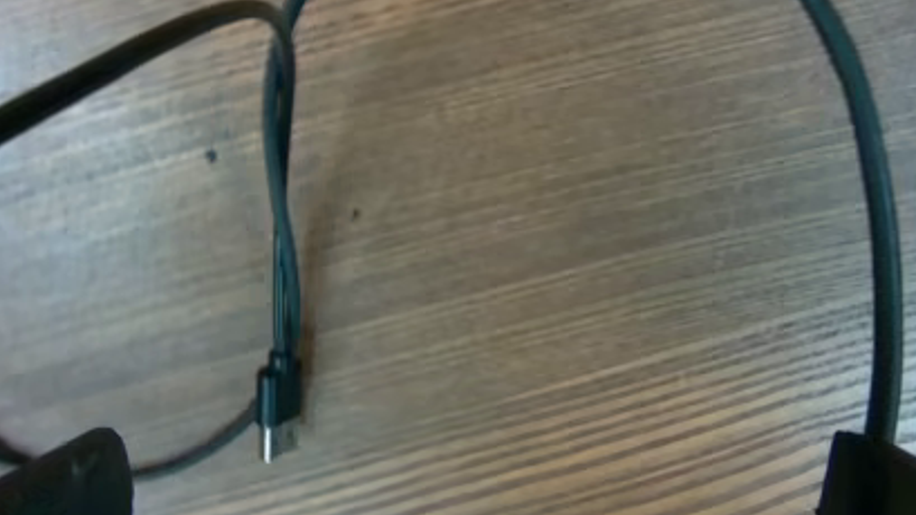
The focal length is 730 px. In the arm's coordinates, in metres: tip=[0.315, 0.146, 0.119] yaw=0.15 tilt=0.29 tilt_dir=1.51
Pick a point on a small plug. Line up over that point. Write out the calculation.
Small plug: at (281, 375)
Going straight down, the gripper lands at: (466, 253)
Offset right in the image ≈ -0.057 m
Offset up in the image ≈ -0.038 m
Image right, in the arm's axes = (cos(yaw), sin(yaw)) = (cos(0.15), sin(0.15)) = (0.989, 0.149)
Image up, in the arm's axes = (-sin(yaw), cos(yaw)) = (-0.149, 0.989)
Move = offset right × image right + offset up × image up = -0.057 × (0.989, 0.149) + (-0.038) × (-0.149, 0.989) = (-0.051, -0.046) m
Goal = tip + move = (0.315, 0.146) + (-0.051, -0.046) = (0.264, 0.100) m
Distance to move = √((-0.051)² + (-0.046)²) = 0.069 m
Lined up before moving (within 0.02 m)? 0.069 ≥ 0.02, so no
